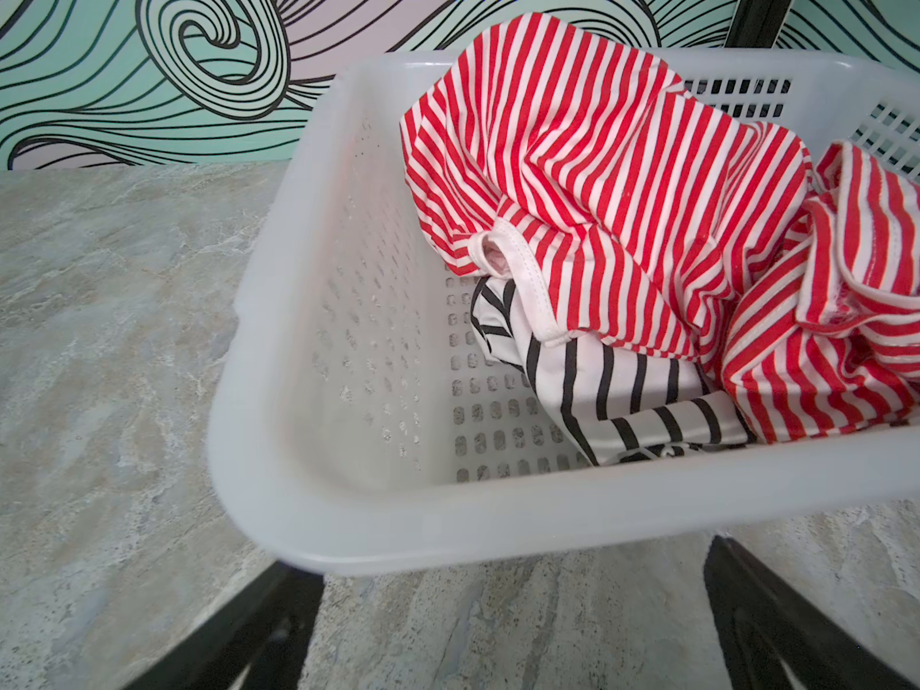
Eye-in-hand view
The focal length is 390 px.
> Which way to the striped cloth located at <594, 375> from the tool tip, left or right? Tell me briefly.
To center on the striped cloth located at <594, 375>, the arm must translate right.
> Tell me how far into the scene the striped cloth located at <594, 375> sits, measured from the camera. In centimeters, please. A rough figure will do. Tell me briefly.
The estimated depth of the striped cloth located at <594, 375> from the camera is 18 centimetres.
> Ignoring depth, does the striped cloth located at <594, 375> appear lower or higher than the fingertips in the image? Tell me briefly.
The striped cloth located at <594, 375> is higher in the image.
